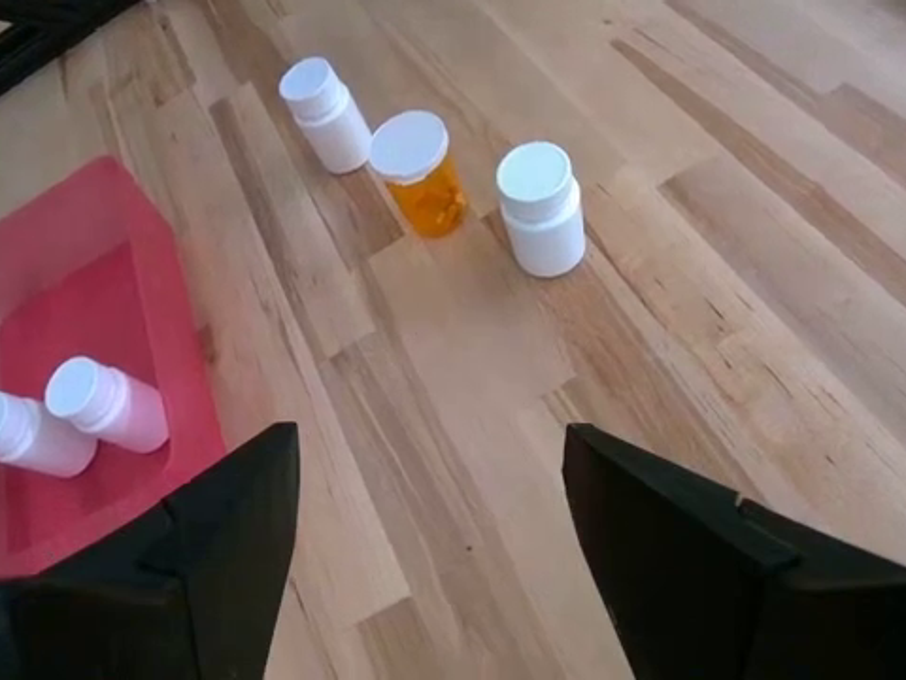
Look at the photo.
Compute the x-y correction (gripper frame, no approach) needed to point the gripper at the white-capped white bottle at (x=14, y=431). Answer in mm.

224 millimetres to the left, then 117 millimetres down

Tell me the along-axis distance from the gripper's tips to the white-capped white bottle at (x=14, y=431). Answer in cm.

About 21 centimetres

